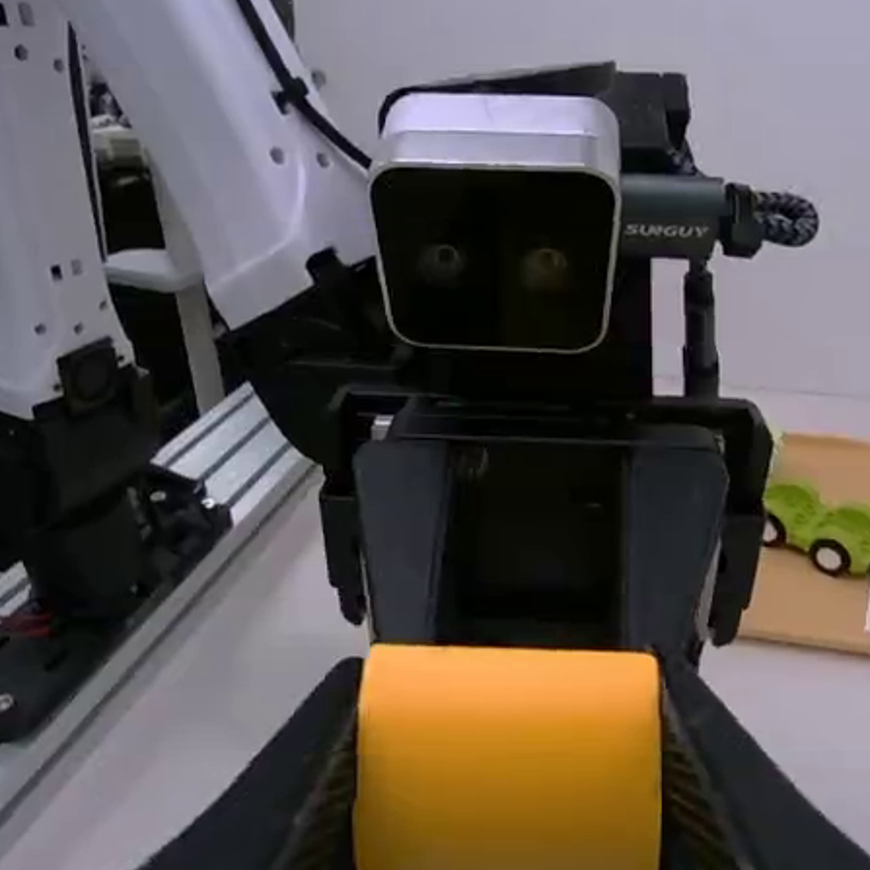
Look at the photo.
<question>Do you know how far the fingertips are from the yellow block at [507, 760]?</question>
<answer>15 millimeters.</answer>
